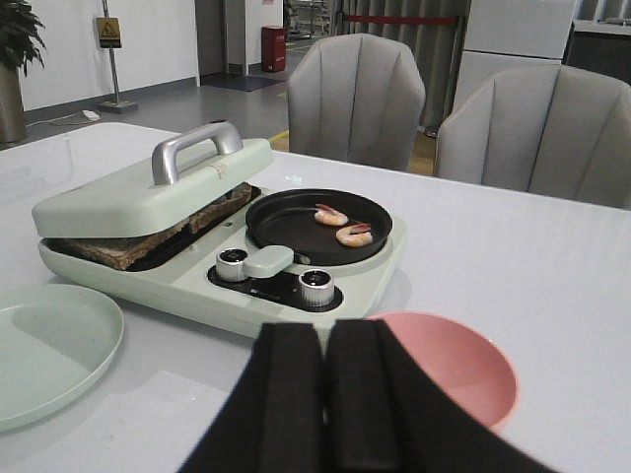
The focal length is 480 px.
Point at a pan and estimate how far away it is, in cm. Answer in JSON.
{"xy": [279, 219], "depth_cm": 58.3}
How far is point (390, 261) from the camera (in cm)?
50.2
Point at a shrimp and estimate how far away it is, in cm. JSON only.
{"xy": [353, 236], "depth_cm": 53.6}
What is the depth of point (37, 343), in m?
0.445
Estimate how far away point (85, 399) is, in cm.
39.4
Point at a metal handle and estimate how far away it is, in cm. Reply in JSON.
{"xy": [224, 135], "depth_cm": 54.5}
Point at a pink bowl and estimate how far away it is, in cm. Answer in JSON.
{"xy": [463, 362], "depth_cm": 39.5}
